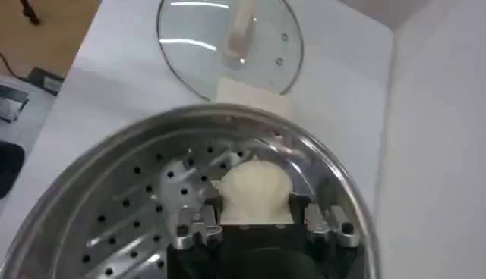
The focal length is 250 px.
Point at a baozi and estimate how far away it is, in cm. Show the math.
Position in the image: (256, 189)
Edges: (220, 192), (292, 190)
Span in the image = √((292 − 220)² + (192 − 190)²) = 72 px
Real span ≈ 5.6 cm
Depth = focal length × real span ÷ span in the image = 250 × 5.6 ÷ 72 = 19.4 cm
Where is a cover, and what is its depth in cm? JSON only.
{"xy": [228, 46], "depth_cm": 43.2}
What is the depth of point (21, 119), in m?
0.79
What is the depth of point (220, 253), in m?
0.12
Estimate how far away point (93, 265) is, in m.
0.22
